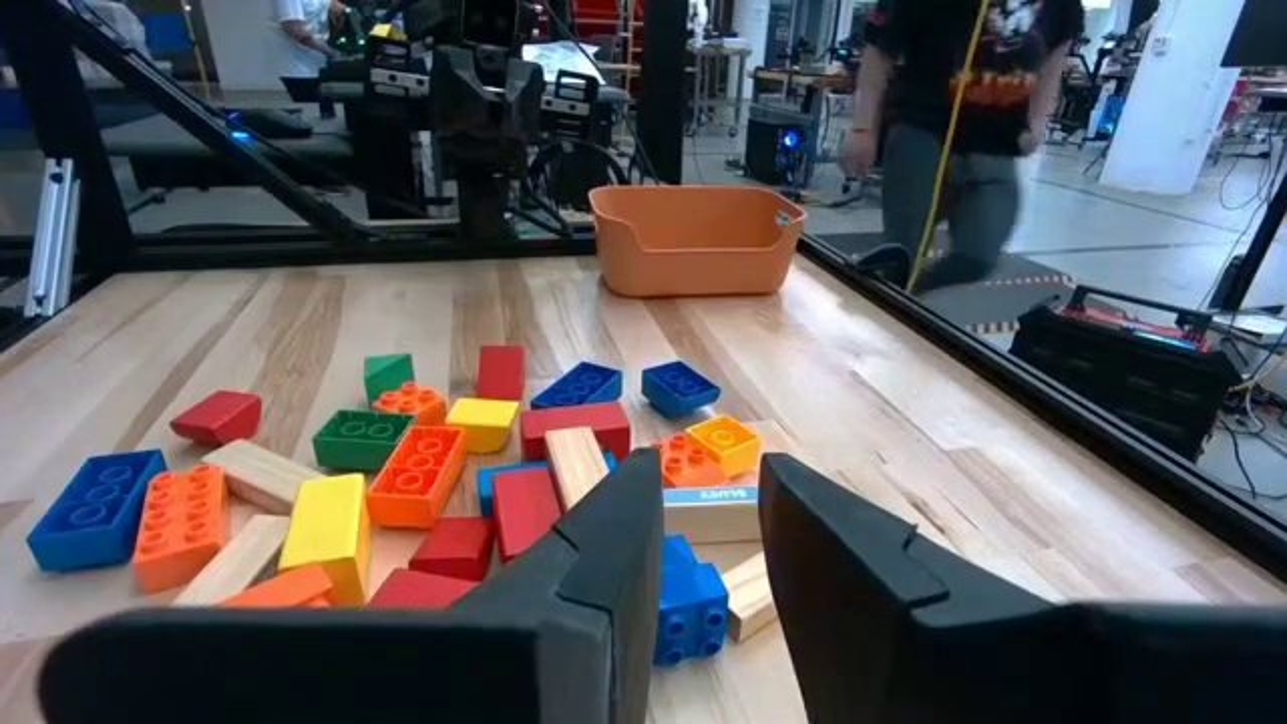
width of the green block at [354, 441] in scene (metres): 0.045
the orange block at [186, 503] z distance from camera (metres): 0.307
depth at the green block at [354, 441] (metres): 0.356
